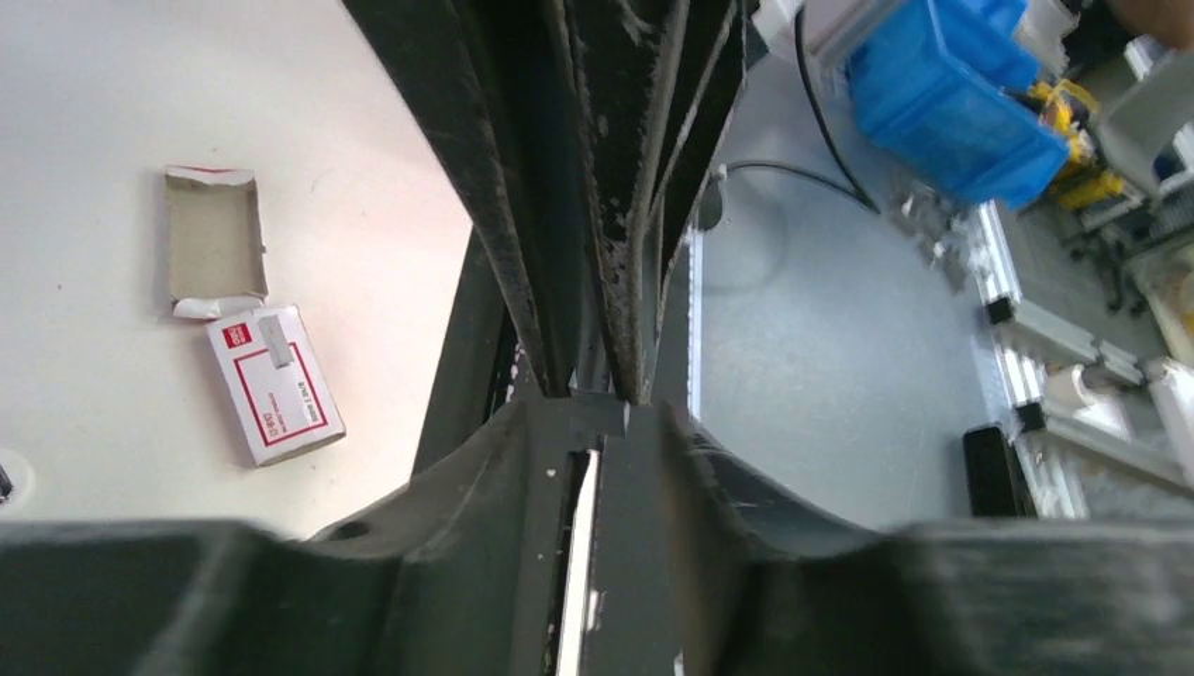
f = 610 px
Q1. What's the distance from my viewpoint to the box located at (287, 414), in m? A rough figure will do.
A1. Estimated at 0.26 m.

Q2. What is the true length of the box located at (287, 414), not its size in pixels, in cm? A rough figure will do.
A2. It's about 7 cm long.

